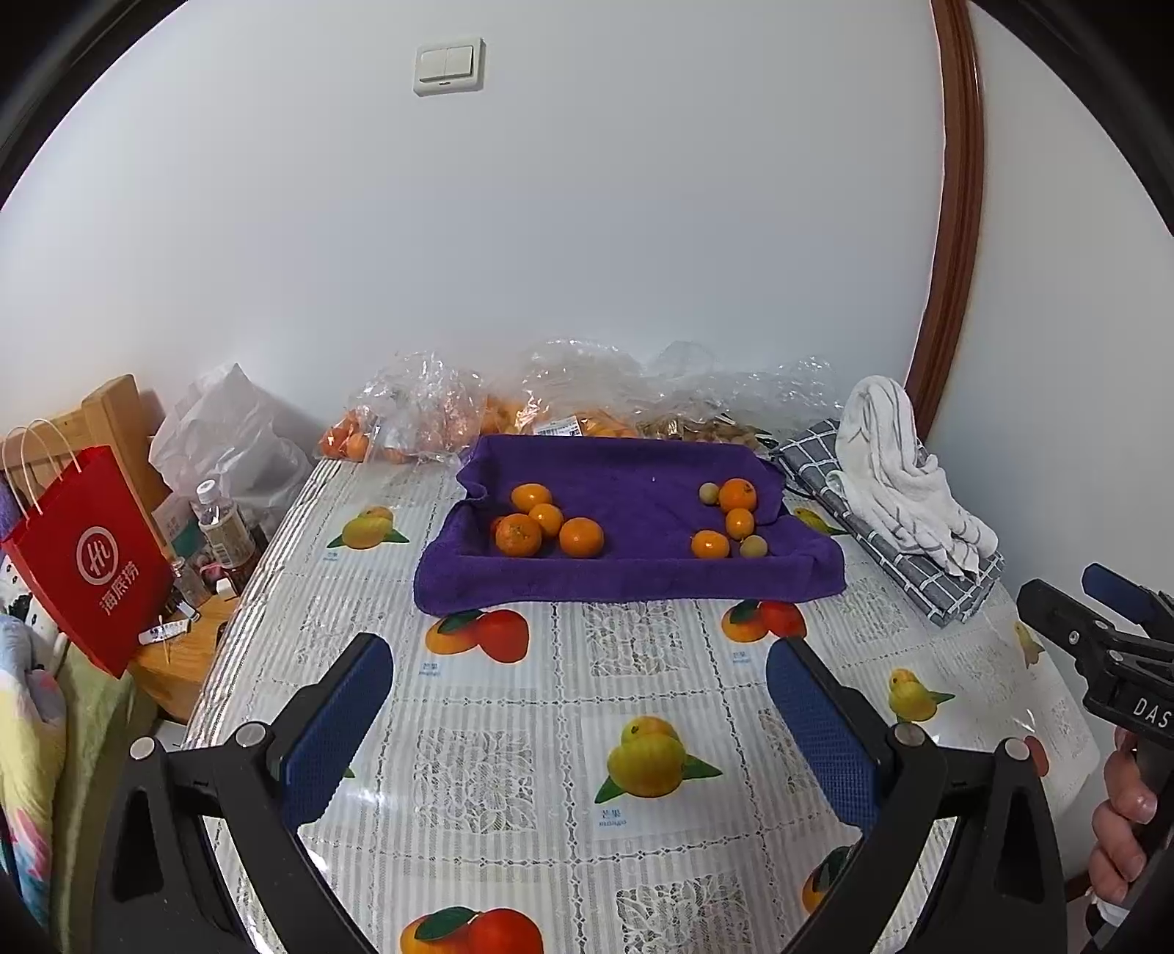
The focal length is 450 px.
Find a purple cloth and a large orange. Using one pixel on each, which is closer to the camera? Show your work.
Purple cloth: at (637, 488), depth ≈ 50.5 cm
Large orange: at (519, 534), depth ≈ 38.9 cm
Depths: 38.9 < 50.5
Closer: large orange
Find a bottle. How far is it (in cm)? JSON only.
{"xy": [230, 541], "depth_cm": 43.9}
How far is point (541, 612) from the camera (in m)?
0.368
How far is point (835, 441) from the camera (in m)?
0.545
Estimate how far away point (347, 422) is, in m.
0.524
